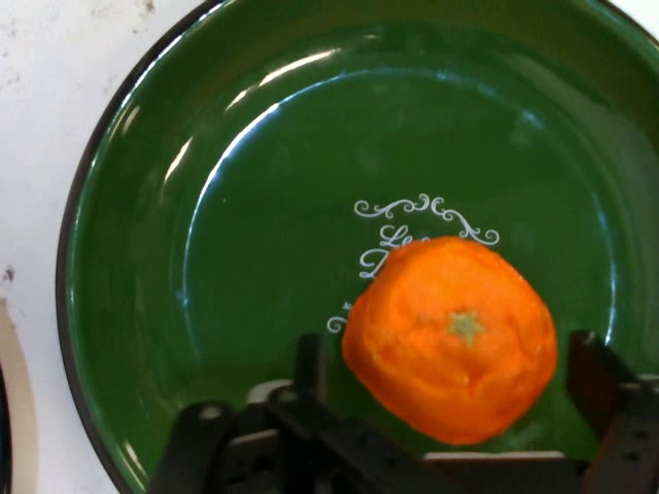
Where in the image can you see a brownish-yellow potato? Brownish-yellow potato not found.
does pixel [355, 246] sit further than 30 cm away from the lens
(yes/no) No.
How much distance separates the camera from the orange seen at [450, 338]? About 18.0 cm.
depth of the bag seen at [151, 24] No bag in this image.
